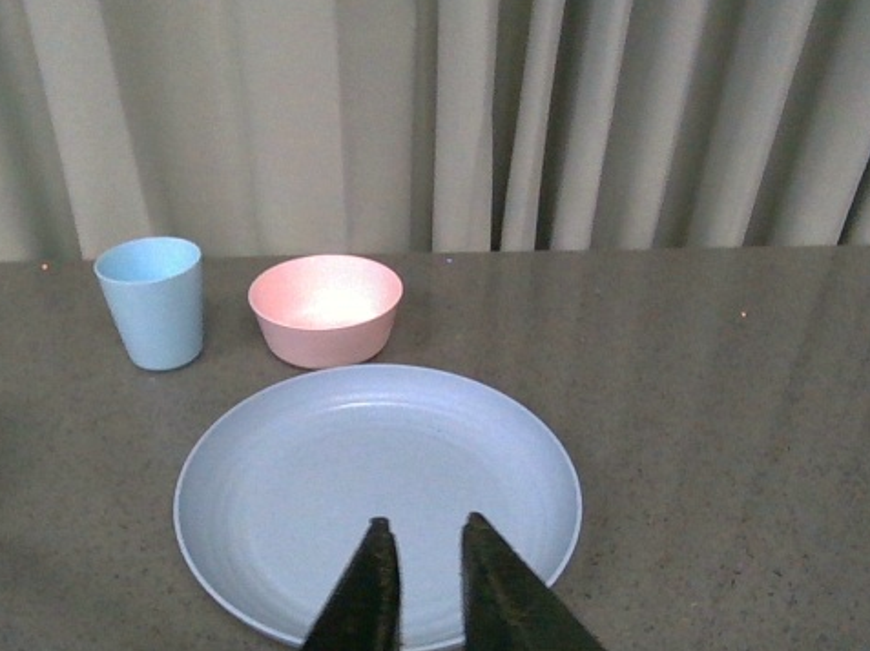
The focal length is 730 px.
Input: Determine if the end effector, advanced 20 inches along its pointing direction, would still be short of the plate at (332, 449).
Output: nope
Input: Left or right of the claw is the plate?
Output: left
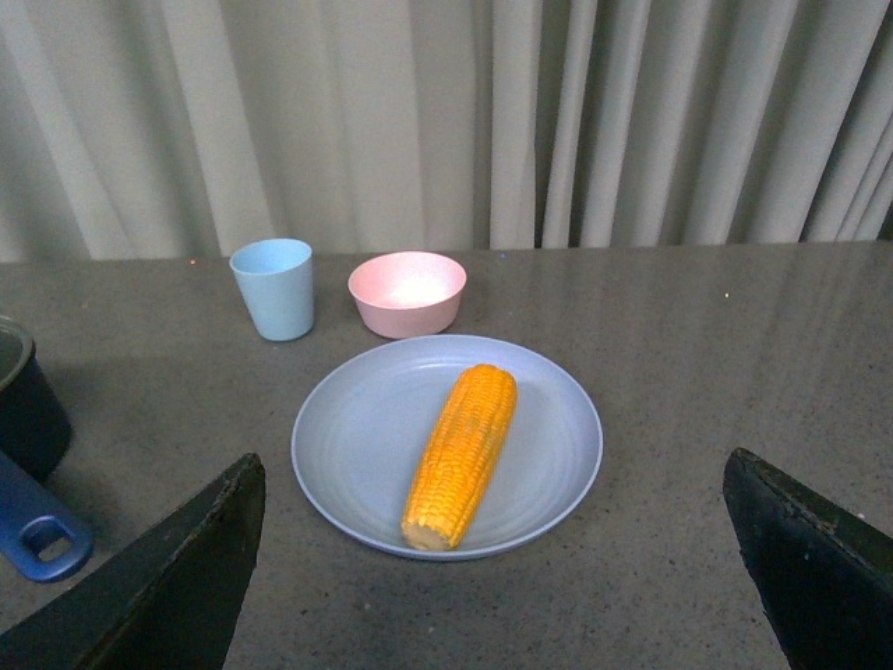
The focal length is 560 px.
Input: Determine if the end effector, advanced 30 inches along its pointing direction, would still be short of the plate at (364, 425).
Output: nope
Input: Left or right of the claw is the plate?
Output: left
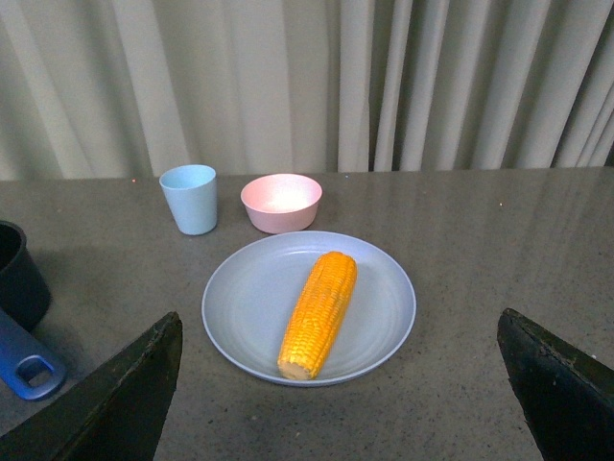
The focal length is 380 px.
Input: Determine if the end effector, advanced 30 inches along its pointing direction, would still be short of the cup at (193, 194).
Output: nope
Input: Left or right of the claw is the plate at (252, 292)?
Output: left
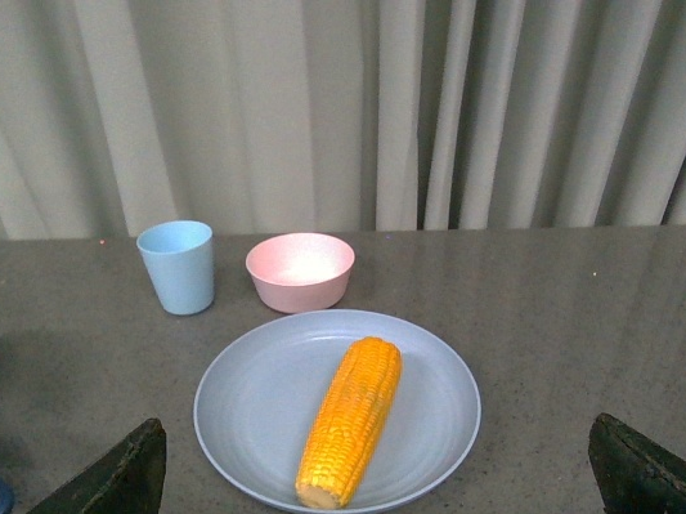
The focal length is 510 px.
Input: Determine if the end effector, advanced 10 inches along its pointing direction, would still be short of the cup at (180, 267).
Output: yep
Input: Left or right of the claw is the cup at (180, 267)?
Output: left
